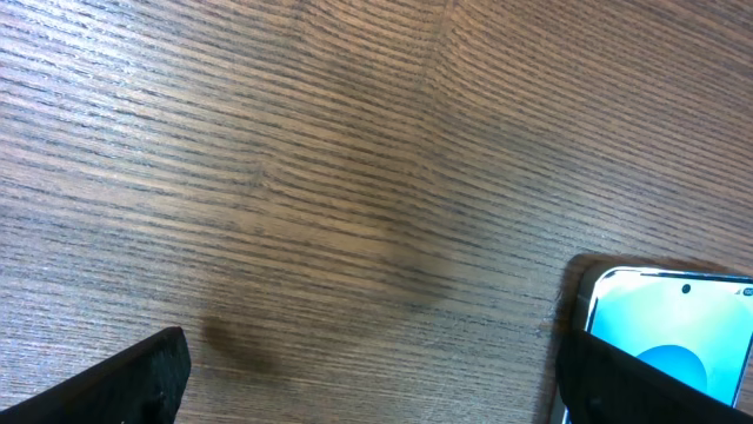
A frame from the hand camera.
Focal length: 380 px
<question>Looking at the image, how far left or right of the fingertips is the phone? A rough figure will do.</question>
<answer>right: 10cm</answer>
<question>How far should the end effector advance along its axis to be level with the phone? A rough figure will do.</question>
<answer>3cm</answer>
